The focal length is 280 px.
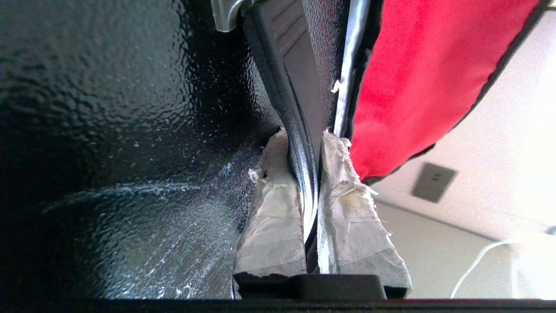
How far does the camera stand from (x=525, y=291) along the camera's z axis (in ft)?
2.82
